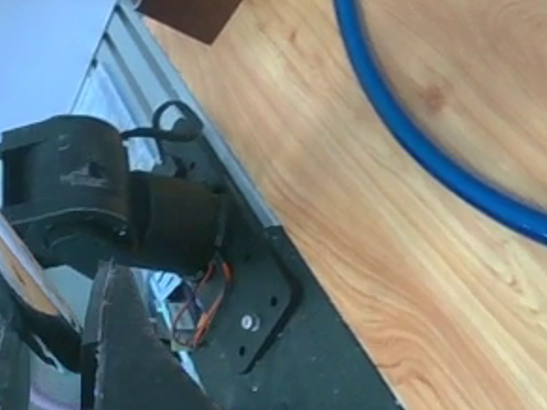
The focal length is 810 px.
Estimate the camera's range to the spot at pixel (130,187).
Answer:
48.8 centimetres.
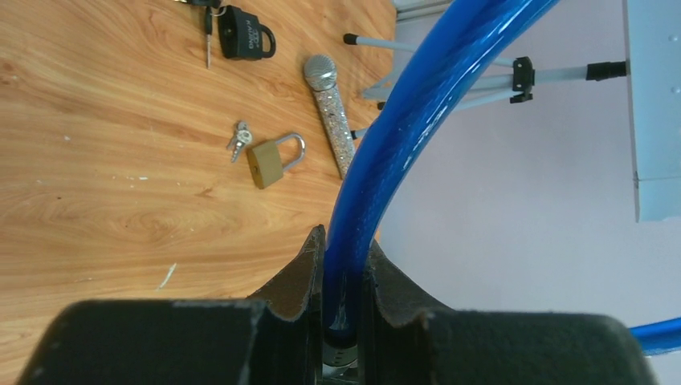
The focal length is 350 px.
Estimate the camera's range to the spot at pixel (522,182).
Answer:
75.2 centimetres.
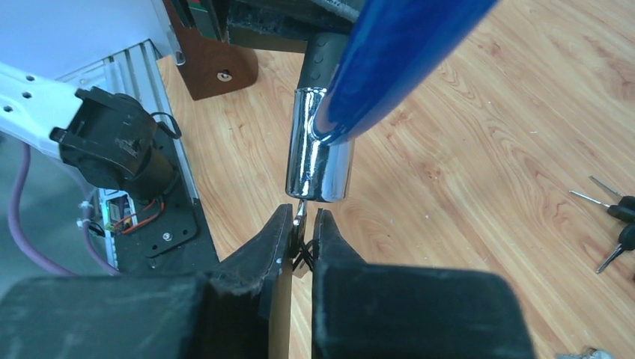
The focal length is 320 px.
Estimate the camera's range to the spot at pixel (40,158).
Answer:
48.7 centimetres.
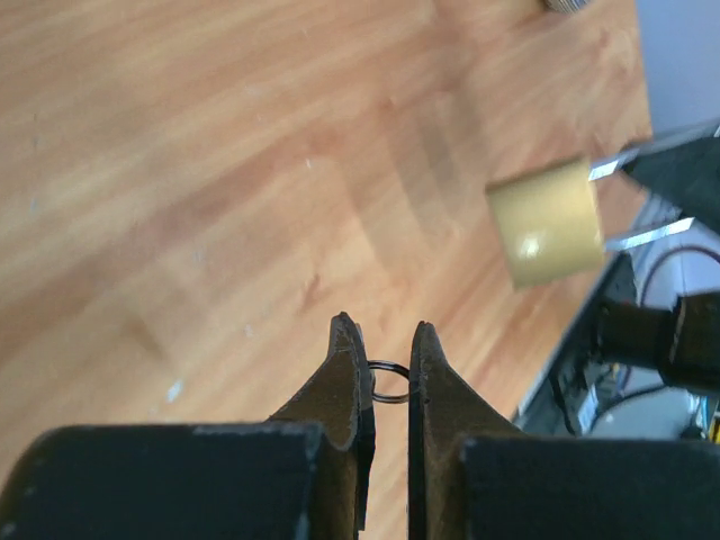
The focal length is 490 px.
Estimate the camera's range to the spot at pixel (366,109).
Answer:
25.5 centimetres.
